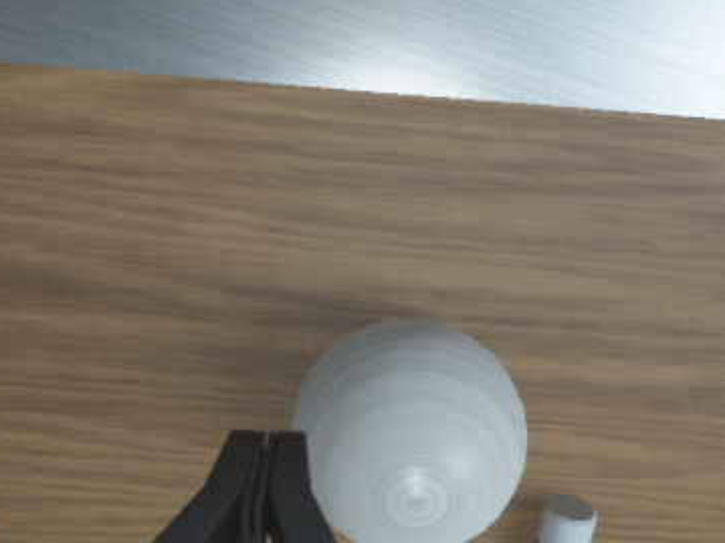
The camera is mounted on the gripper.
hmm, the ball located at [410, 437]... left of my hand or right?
For the ball located at [410, 437], it's right.
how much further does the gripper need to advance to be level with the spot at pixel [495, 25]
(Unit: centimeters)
I'd say 5.6 cm.
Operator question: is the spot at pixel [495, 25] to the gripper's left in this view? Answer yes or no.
no
